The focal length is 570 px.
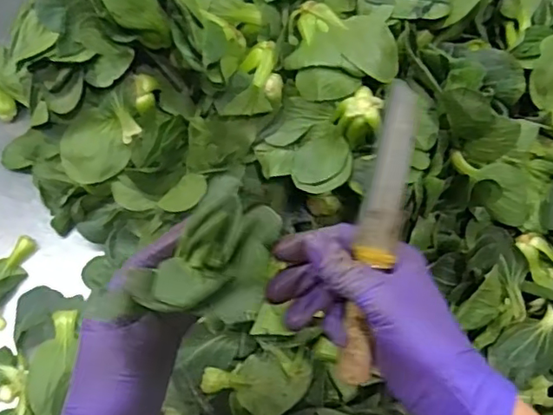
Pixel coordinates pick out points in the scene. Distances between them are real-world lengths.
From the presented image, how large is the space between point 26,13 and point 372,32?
0.34 meters

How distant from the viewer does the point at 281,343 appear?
21.03 inches

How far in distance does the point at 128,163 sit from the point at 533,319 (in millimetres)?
436

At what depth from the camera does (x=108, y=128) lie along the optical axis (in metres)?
0.58

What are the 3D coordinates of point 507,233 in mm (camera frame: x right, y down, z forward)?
(235, 26, 577)

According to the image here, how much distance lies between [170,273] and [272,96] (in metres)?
0.24

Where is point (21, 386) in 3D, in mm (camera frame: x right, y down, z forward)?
(-252, 177, 566)

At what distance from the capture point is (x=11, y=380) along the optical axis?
569 millimetres

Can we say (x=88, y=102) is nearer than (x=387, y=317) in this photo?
No

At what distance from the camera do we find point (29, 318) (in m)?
0.59

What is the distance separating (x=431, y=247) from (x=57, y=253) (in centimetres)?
40.5

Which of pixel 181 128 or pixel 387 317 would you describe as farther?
pixel 181 128

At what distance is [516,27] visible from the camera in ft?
1.89

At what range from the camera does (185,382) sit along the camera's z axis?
52.9cm

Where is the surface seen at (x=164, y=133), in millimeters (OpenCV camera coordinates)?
(-107, -71, 547)

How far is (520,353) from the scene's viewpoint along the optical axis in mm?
551

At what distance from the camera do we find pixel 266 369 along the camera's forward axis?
52.7 centimetres

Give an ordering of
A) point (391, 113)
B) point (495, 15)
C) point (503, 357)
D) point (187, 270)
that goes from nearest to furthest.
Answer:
point (391, 113), point (187, 270), point (503, 357), point (495, 15)

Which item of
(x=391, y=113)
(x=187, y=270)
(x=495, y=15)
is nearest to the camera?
(x=391, y=113)

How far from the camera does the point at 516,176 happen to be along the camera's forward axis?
21.61 inches

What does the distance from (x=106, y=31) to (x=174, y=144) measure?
0.396 ft

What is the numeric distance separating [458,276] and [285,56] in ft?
0.88

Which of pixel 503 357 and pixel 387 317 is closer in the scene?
pixel 387 317
